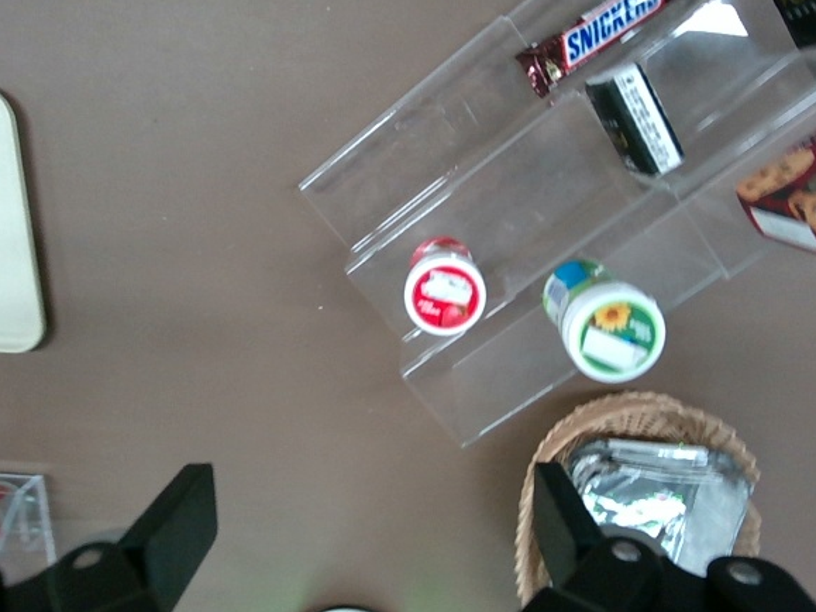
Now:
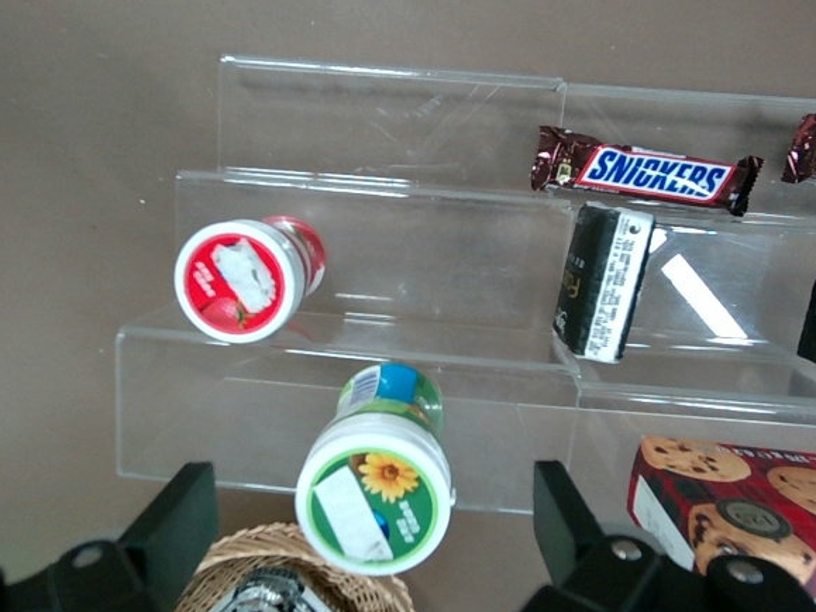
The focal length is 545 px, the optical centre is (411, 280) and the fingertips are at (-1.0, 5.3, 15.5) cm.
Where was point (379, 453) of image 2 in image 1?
[599, 309]
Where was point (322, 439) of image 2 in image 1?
[564, 329]
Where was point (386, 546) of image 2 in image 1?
[640, 350]
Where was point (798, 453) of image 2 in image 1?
out of view
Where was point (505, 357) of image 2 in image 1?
[615, 211]
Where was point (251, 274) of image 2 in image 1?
[450, 284]
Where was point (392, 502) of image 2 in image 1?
[625, 328]
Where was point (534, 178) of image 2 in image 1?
[538, 91]
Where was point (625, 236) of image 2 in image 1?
[627, 88]
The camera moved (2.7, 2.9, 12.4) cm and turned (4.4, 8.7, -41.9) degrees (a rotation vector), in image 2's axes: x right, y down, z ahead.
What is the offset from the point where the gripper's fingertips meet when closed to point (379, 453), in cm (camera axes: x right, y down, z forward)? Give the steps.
Same point in image 1: (599, 309)
Lens distortion: small
Corrected for the turn = (599, 309) rotated by (-4.4, -8.7, 41.9) degrees = (440, 434)
Disparity in x = 440 - 379 = 61 px
Pixels from centre = 440 - 411 = 29 px
Depth = (focal length × move right - pixels from centre × move ahead) / disparity = (545 × 2.7 - 29 × 12.4) / 61 = (1471.5 - 359.6) / 61 = 1111.9 / 61 = 18.2 cm
Right of the camera = (x - centre x) × depth / focal length = (379 - 411) × 18.2 / 545 = -1.1 cm
Down from the camera = (y - centre y) × depth / focal length = (453 - 280) × 18.2 / 545 = 5.8 cm
From the fingertips = (right, down, depth) - fingertips = (-1.1, 5.8, 18.2) - (-1.0, 5.3, 15.5) = (-0.1, 0.5, 2.7) cm
Between the fingers? no
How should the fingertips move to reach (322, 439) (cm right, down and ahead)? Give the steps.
Same point in image 1: (564, 329)
Lens distortion: small
Corrected for the turn = (564, 329) rotated by (-4.4, -8.7, 41.9) degrees = (401, 427)
Disparity in x = 401 - 322 = 79 px
Pixels from centre = 401 - 411 = -10 px
Depth = (focal length × move right - pixels from centre × move ahead) / disparity = (545 × 2.7 - (-10) × 12.4) / 79 = (1471.5 - (-124)) / 79 = 1595.5 / 79 = 20.2 cm
Right of the camera = (x - centre x) × depth / focal length = (322 - 411) × 20.2 / 545 = -3.3 cm
Down from the camera = (y - centre y) × depth / focal length = (439 - 280) × 20.2 / 545 = 5.9 cm
From the fingertips = (right, down, depth) - fingertips = (-3.3, 5.9, 20.2) - (-1.0, 5.3, 15.5) = (-2.3, 0.6, 4.7) cm
Between the fingers? no
